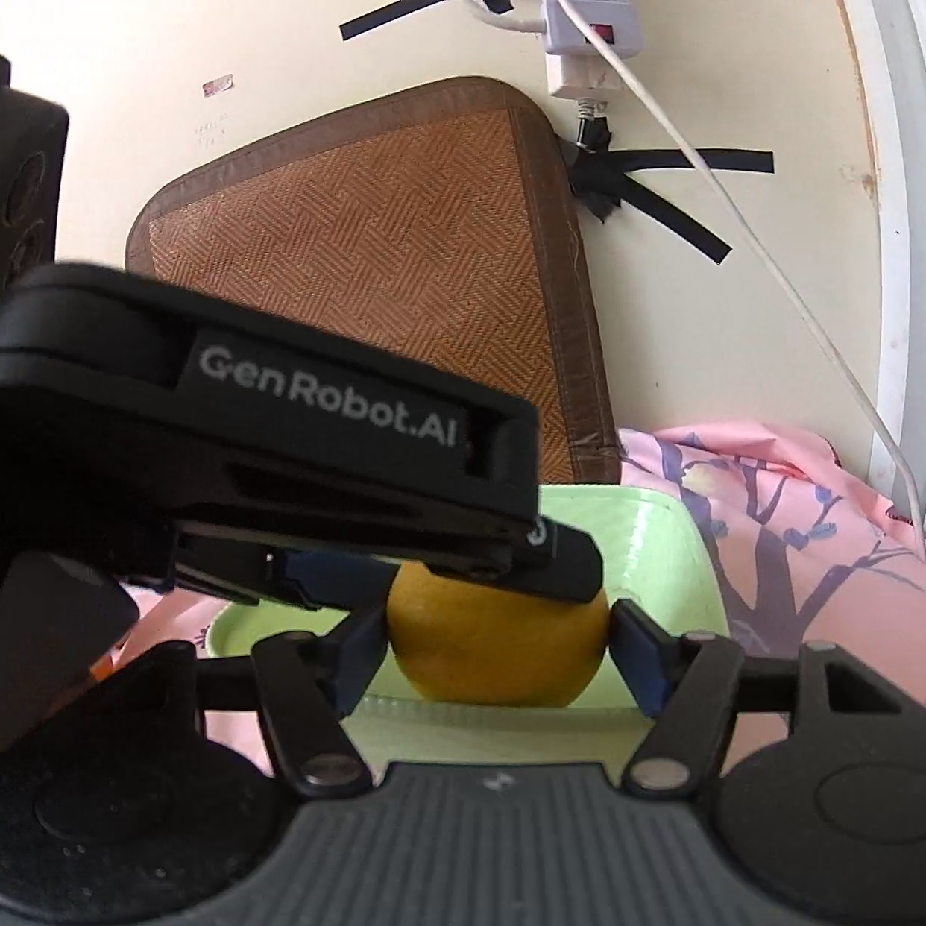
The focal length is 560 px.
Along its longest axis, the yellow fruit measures 2 inches.
